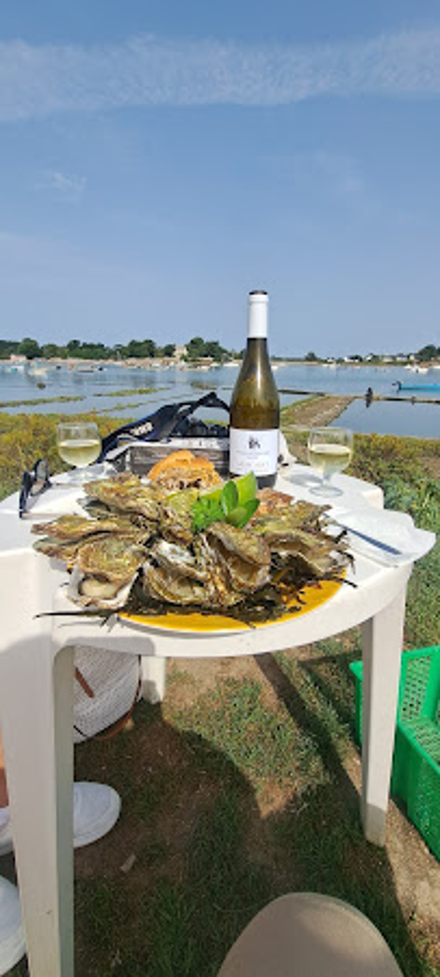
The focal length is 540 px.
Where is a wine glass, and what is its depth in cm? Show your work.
Pixel: (330, 456)
Edges: (324, 494), (332, 427)
Apparent size = sqrt((332 - 324)^2 + (494 - 427)^2) = 67 px
Actual size ≈ 11.1 cm
Distance from the camera = focal length * actual size / apparent size = 540 * 11.1 / 67 = 89.5 cm
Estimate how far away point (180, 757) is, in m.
1.18
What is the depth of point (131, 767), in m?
1.16
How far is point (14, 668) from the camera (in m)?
0.59
